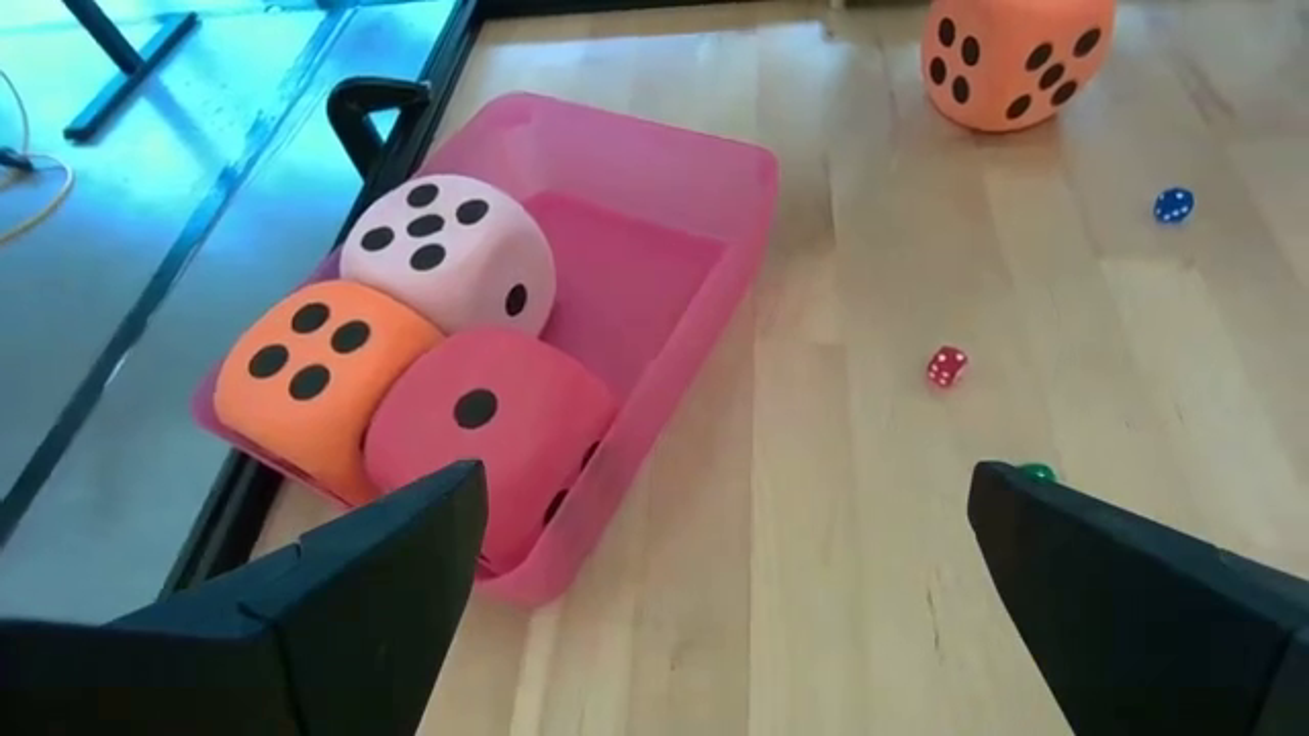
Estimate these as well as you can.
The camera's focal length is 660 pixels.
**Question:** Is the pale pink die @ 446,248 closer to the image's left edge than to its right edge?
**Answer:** yes

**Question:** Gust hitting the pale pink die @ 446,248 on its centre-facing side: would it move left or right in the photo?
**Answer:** left

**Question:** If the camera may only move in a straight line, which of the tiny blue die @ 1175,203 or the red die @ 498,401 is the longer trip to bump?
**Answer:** the tiny blue die

